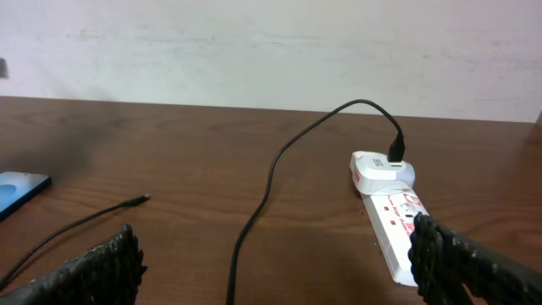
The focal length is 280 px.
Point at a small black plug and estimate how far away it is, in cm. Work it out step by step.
Pixel: (395, 152)
Opposite edges: (393, 162), (400, 135)
Apparent size = √((400 − 393)² + (162 − 135)²) = 28 px
Real size ≈ 3.4 cm
Distance = focal length × real size / apparent size = 280 × 3.4 / 28 = 34.0 cm
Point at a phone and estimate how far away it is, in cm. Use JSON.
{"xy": [21, 185], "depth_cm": 35.8}
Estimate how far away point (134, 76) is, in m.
0.598
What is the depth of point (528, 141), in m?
0.522
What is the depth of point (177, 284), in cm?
25.7
